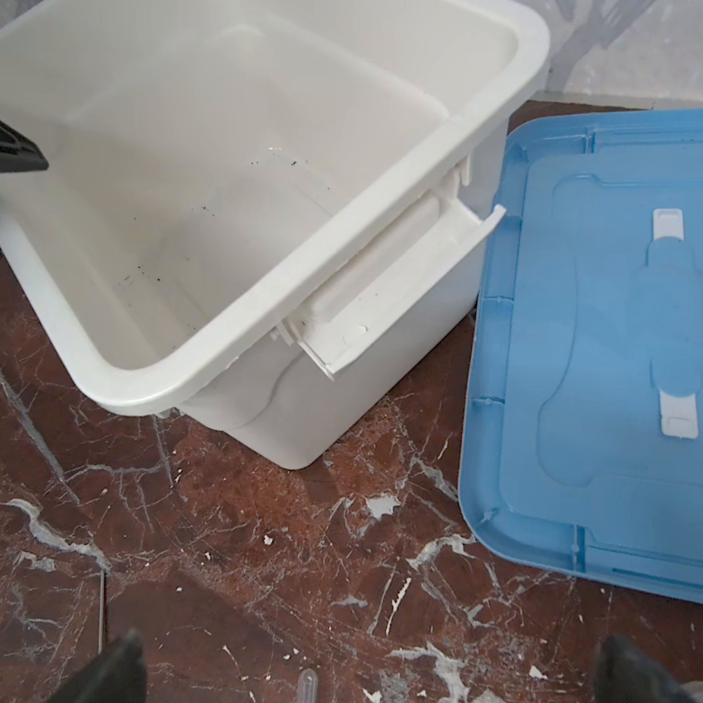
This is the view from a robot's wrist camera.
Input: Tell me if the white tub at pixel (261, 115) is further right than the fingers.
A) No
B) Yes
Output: A
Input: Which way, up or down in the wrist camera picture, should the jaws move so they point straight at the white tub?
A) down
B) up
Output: B
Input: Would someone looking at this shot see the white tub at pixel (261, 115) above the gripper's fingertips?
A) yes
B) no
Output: A
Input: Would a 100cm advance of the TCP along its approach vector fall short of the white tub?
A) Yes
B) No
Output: B
